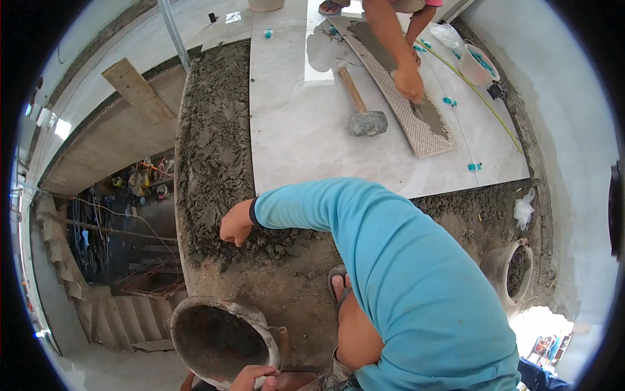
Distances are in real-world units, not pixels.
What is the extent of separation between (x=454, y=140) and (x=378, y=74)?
37.1 cm

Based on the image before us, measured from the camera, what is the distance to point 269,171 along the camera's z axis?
0.530 m

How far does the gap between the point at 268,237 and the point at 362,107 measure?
472mm

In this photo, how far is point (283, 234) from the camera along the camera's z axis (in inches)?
21.97

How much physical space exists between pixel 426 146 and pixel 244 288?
2.387ft

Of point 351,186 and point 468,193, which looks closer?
point 351,186

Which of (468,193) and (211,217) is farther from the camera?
(468,193)

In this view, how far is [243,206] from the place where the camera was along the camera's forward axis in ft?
1.262

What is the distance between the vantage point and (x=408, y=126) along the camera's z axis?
0.558 meters

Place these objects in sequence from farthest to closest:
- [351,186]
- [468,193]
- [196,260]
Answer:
1. [468,193]
2. [196,260]
3. [351,186]

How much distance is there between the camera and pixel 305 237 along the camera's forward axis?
0.572 meters

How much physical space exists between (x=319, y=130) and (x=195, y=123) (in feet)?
1.342

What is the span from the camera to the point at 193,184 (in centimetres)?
51.0

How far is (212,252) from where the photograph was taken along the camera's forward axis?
1.786 ft

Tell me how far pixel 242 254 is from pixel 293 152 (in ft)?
1.092

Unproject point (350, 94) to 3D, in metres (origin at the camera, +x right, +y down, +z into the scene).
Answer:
(0.102, -0.368, 0.552)

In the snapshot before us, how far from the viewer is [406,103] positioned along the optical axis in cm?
57.0

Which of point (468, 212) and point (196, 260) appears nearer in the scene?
point (196, 260)

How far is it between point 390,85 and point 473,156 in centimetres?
43.7

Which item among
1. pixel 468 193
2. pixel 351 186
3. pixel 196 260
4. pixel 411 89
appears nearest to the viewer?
pixel 351 186

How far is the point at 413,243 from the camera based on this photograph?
0.176 metres

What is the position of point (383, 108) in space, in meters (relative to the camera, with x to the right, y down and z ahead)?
(0.216, -0.333, 0.570)

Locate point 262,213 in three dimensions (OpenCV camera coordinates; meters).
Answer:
(-0.101, 0.006, 0.355)
